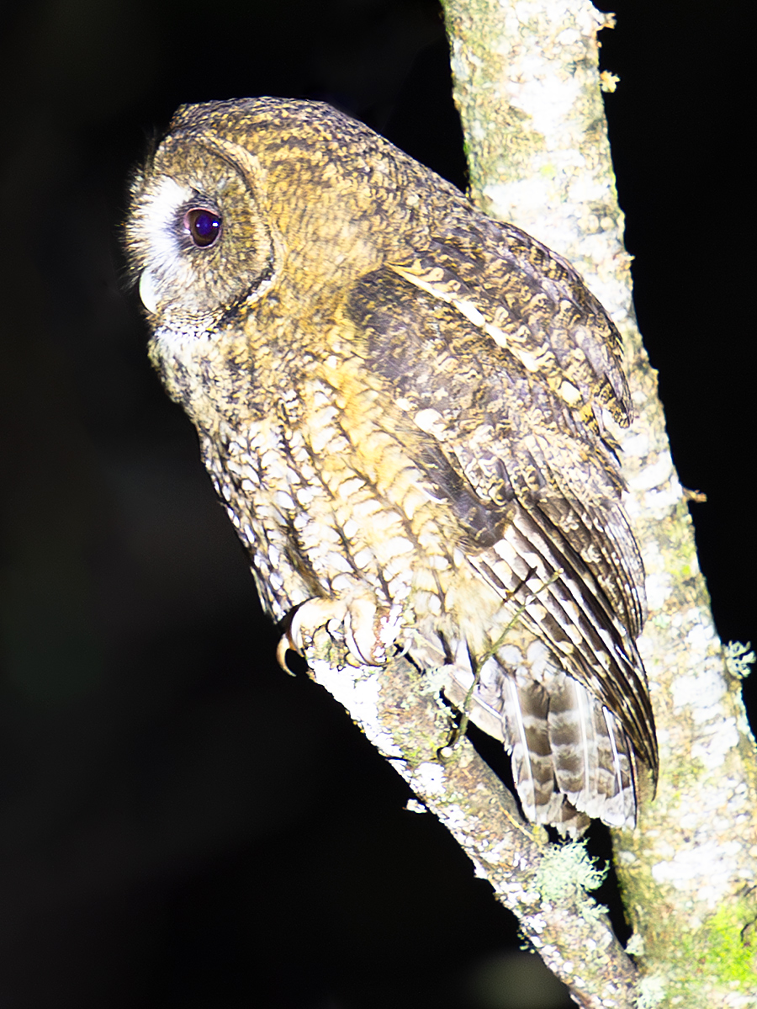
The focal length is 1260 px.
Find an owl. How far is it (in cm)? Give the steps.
Pixel: (408, 431)
Endpoints: (202, 108), (635, 815)
Size in the image = √((635 - 202)² + (815 - 108)²) = 829 px
Actual size ≈ 33.0 cm
Distance = focal length · actual size / size in the image = 1260 · 33.0 / 829 = 50.2 cm
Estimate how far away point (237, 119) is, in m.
0.479
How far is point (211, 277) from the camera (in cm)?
49.7
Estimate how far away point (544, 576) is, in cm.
49.5
